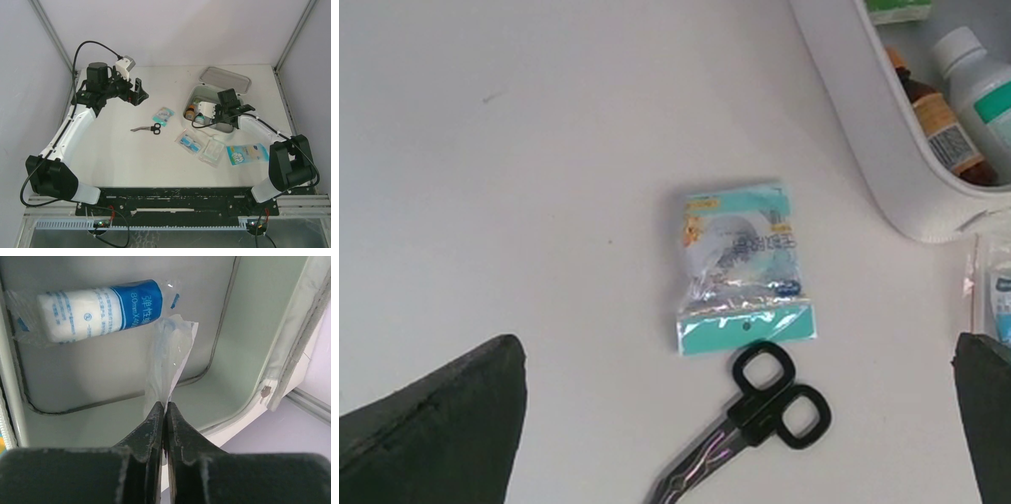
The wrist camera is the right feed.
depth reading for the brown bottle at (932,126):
393 millimetres.
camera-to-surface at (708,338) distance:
402 millimetres.
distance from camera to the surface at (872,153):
409 millimetres.
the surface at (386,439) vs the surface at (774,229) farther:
The surface at (774,229).
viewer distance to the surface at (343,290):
413 millimetres.
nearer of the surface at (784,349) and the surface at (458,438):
The surface at (458,438).
